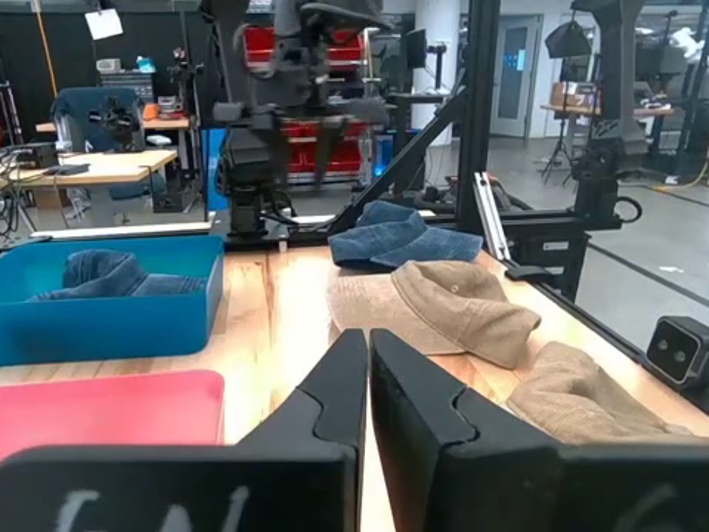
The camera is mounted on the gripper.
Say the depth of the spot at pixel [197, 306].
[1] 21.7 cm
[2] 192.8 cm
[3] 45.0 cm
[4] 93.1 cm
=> [3] 45.0 cm
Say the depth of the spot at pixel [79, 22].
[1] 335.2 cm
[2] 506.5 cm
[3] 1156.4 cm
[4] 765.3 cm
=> [1] 335.2 cm
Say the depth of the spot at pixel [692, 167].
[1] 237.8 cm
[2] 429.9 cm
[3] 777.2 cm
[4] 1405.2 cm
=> [2] 429.9 cm
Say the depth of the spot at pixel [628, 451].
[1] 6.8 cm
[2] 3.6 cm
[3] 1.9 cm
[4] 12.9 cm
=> [2] 3.6 cm
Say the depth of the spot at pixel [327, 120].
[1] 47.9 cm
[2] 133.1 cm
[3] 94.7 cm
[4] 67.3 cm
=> [1] 47.9 cm
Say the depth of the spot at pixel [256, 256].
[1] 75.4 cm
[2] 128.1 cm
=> [1] 75.4 cm
